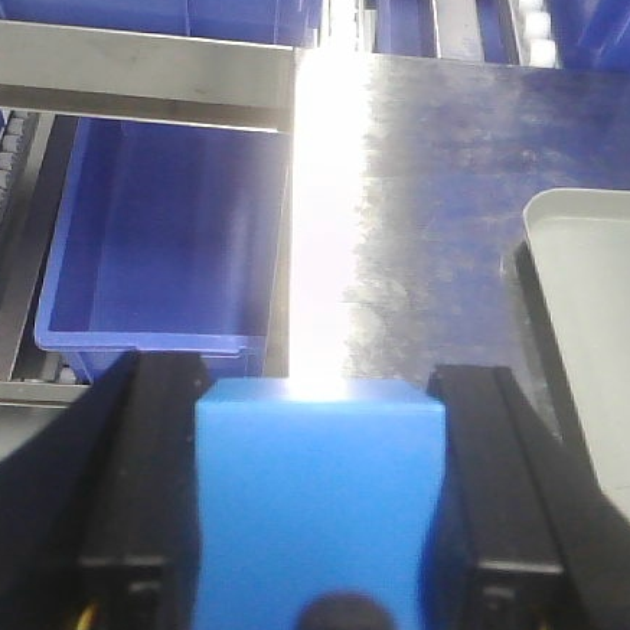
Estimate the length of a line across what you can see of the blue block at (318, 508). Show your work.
Actual size ~ 2.9 cm
Opposite edges: (199, 506), (434, 510)
Size in the image = sqrt((434 - 199)**2 + (510 - 506)**2) = 235 px
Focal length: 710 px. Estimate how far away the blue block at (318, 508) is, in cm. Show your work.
Distance from the camera = focal length * actual size / size in the image = 710 * 2.9 / 235 = 8.8 cm
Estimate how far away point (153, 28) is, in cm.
54.5
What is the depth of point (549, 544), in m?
0.077
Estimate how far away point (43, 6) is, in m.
0.531
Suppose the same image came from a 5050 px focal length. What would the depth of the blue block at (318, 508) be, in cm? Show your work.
Distance from the camera = focal length * actual size / size in the image = 5050 * 2.9 / 235 = 62.3 cm
